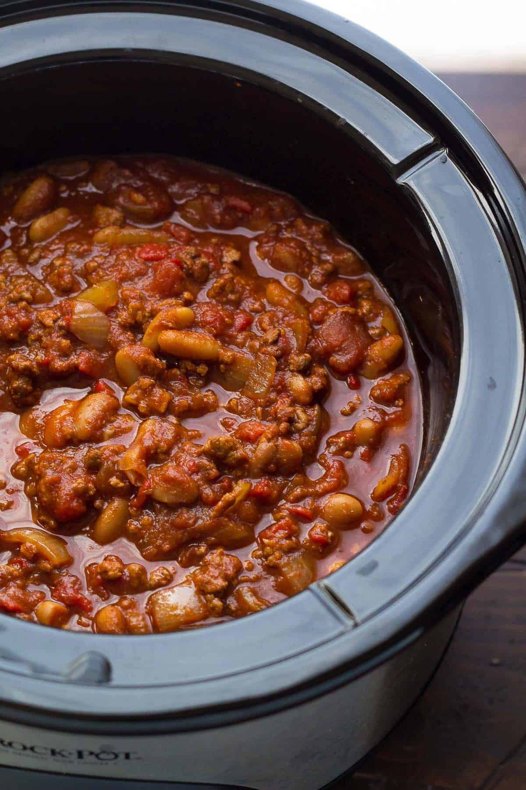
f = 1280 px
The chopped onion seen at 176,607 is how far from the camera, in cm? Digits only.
49.3
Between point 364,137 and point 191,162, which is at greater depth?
point 191,162
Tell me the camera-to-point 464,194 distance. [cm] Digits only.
50.2
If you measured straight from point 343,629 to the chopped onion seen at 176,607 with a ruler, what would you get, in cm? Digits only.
10.1
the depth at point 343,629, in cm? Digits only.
41.2
